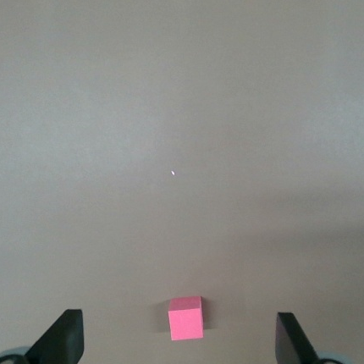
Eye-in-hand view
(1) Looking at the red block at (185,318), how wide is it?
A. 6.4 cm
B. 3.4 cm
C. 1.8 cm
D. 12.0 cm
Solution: A
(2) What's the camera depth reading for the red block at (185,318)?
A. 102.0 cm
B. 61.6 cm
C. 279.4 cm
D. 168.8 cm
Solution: B
